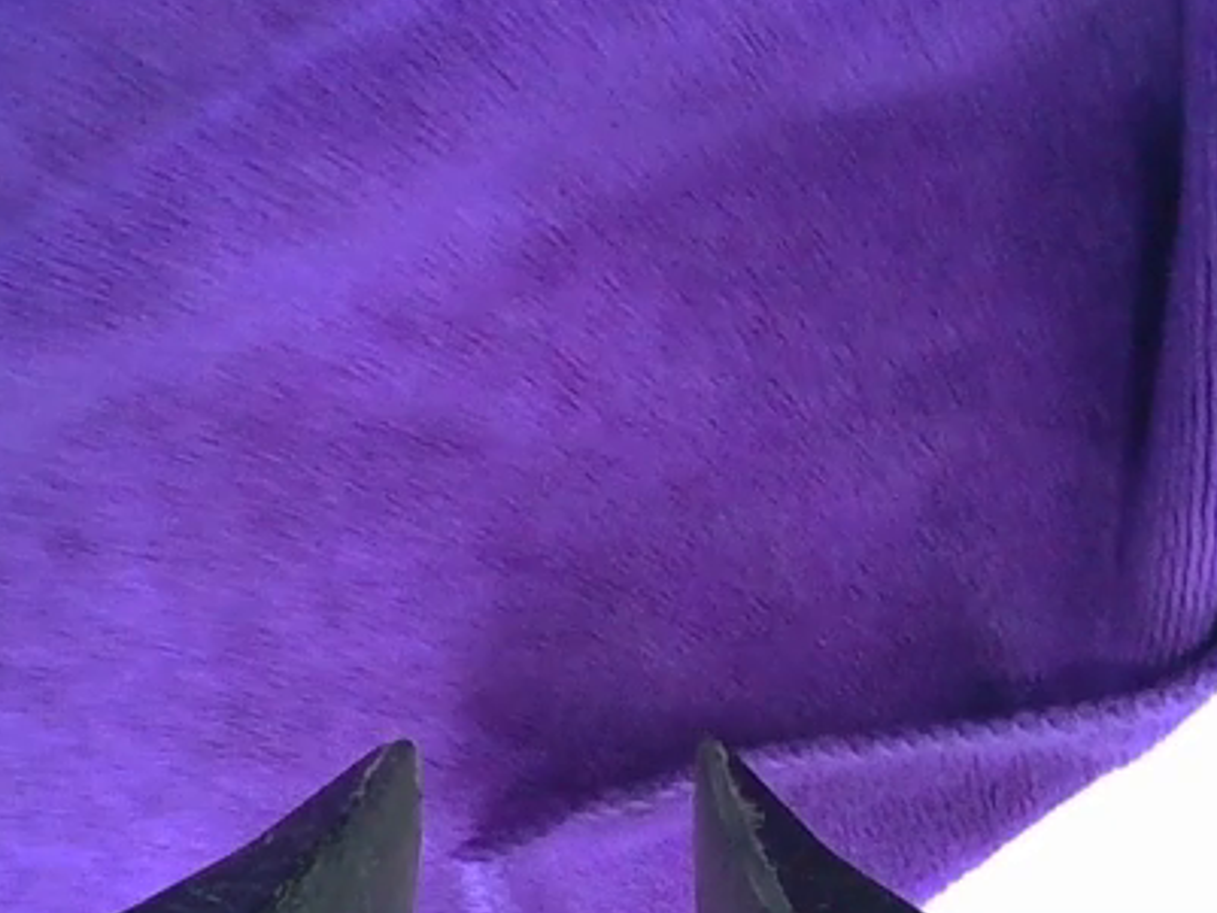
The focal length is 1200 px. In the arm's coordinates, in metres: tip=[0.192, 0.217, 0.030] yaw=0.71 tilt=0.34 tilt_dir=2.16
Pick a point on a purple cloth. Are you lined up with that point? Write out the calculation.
Purple cloth: pixel (195, 356)
Where the gripper would land: (552, 690)
Offset right in the picture ≈ -0.041 m
Offset up in the picture ≈ 0.048 m
Picture right, in the arm's axes = (cos(yaw), sin(yaw)) = (cos(0.71), sin(0.71)) = (0.758, 0.652)
Picture up, in the arm's axes = (-sin(yaw), cos(yaw)) = (-0.652, 0.758)
Move = offset right × picture right + offset up × picture up = -0.041 × (0.758, 0.652) + 0.048 × (-0.652, 0.758) = (-0.062, 0.010) m
New position = tip + move = (0.192, 0.217) + (-0.062, 0.010) = (0.130, 0.227) m
Distance to move = √((-0.062)² + 0.010²) = 0.063 m
Lined up (within 0.02 m)? 0.063 ≥ 0.02, so no
